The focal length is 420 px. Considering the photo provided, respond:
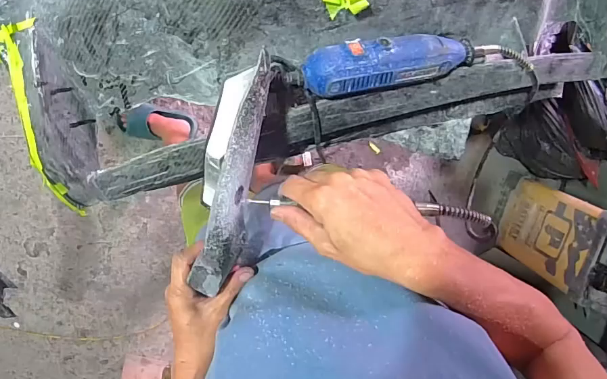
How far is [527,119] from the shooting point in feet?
4.394

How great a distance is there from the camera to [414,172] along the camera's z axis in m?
1.522

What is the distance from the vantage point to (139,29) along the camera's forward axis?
377 mm

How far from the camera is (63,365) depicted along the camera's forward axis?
4.795 feet

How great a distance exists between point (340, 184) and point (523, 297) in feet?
0.662

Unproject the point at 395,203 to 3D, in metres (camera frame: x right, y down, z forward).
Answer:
(0.074, 0.012, 0.327)

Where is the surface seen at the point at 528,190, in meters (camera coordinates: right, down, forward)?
(0.920, 0.013, 1.501)

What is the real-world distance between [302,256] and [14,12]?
1.324 ft

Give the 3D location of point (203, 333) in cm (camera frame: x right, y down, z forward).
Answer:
(-9.4, 14.4, 38.8)

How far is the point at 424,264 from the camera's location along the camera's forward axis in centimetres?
31.0

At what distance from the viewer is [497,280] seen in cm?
32.9

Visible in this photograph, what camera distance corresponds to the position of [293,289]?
36.7 cm

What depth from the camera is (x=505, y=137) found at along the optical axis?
4.924ft

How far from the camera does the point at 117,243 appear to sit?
135.2 centimetres

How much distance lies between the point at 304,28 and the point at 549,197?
4.563 ft

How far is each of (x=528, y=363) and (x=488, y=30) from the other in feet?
1.260
